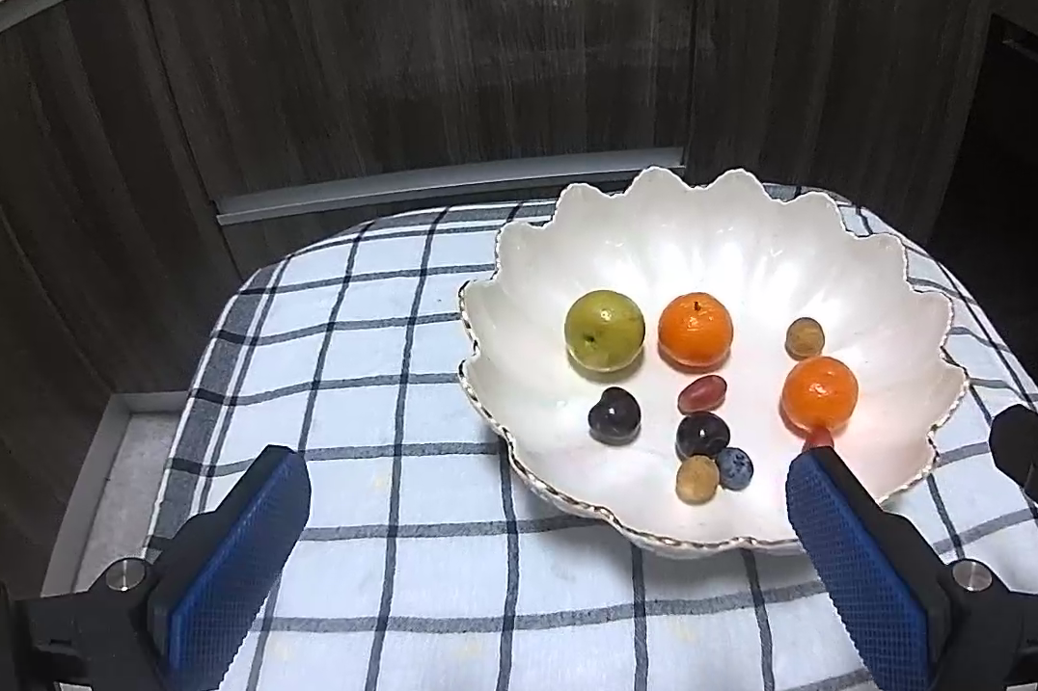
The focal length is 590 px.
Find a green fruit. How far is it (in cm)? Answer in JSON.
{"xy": [603, 330], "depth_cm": 33.6}
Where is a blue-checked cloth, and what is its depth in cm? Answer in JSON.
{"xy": [380, 361], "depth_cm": 37.8}
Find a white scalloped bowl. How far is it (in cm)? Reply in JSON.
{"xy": [750, 246], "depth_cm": 40.8}
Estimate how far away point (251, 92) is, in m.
0.577
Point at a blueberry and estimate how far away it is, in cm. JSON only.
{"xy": [735, 469], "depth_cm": 28.5}
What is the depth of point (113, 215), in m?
0.639
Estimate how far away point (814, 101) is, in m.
0.656
